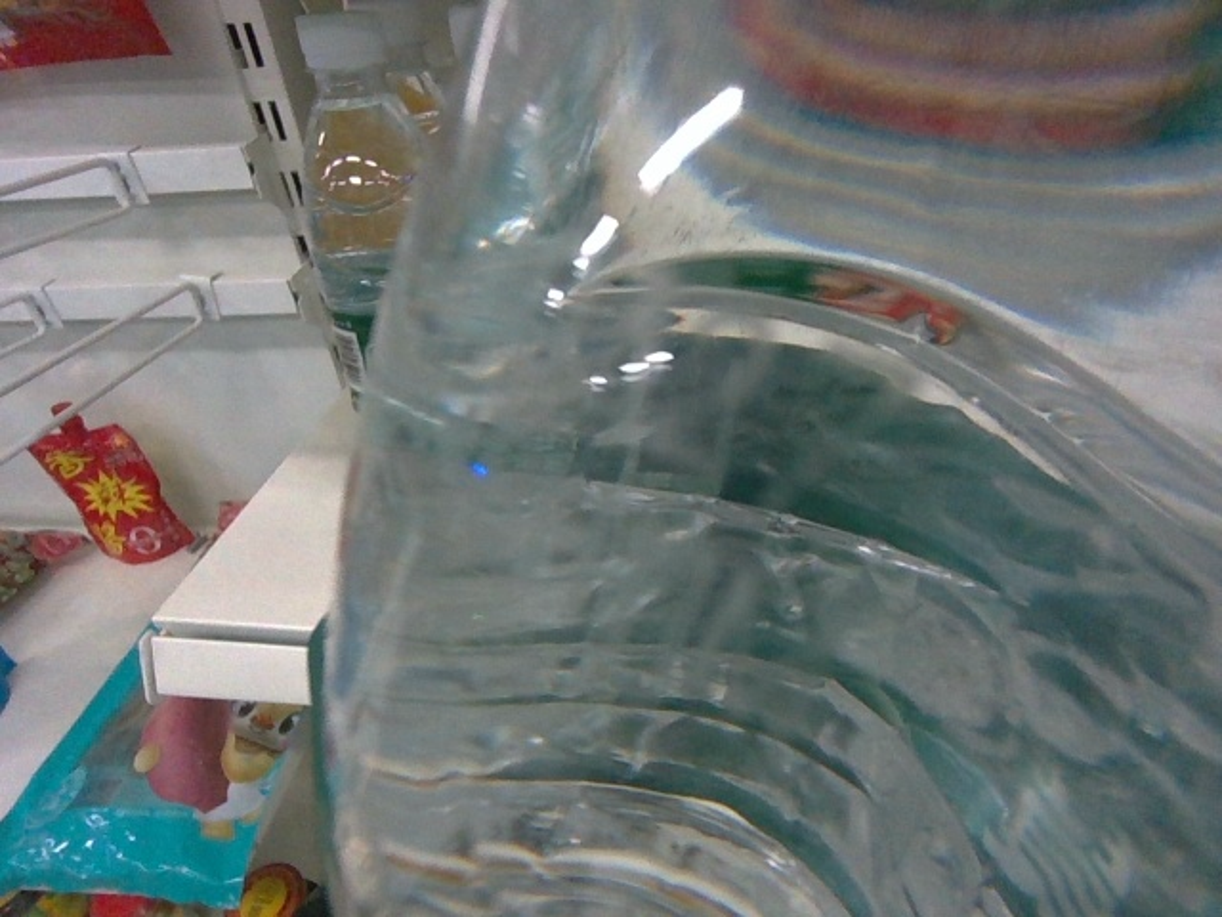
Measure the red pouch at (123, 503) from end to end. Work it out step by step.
Real size ≈ 15.2 cm
Opposite edges: (65, 423), (161, 556)
Size in pixels = √((161 - 65)² + (556 - 423)²) = 164 px
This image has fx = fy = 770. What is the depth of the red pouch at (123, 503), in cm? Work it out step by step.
Distance = focal length × real size / size in pixels = 770 × 15.2 / 164 = 71.4 cm
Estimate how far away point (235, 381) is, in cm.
68.0
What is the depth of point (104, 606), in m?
0.71
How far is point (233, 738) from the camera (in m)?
0.53
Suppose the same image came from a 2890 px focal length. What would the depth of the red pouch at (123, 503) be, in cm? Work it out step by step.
Distance = focal length × real size / size in pixels = 2890 × 15.2 / 164 = 267.9 cm
